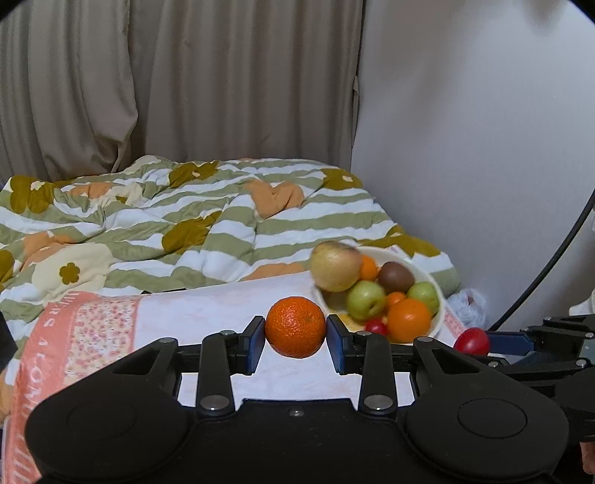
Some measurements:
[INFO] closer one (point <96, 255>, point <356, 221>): Point <96, 255>.
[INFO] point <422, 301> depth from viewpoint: 36.0 centimeters.
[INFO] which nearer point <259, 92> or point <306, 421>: Point <306, 421>.
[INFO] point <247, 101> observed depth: 120.6 centimeters.
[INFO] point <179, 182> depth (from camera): 105.4 centimeters.
